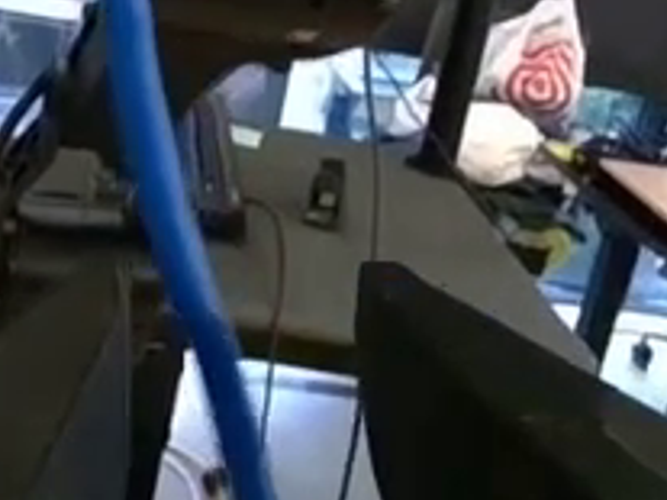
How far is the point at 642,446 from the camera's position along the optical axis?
0.238ft

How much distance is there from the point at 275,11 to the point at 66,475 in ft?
0.63

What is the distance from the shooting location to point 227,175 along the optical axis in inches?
42.32

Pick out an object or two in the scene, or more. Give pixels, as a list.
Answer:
- hanging cord (198, 314)

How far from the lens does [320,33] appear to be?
250mm

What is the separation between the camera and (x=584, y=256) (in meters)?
3.11

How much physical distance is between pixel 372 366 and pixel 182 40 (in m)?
0.21

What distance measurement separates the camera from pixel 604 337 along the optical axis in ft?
8.49

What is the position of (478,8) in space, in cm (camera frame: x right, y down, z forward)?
(17.8, -30.6, 133.6)

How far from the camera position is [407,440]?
3.67 inches

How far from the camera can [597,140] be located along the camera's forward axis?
2641 mm

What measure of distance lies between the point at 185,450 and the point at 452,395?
242.6 centimetres

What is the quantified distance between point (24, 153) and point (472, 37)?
100.2 cm

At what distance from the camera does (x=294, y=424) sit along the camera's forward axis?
2.75 meters

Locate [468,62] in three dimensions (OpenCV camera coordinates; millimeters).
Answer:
(168, -241, 1359)
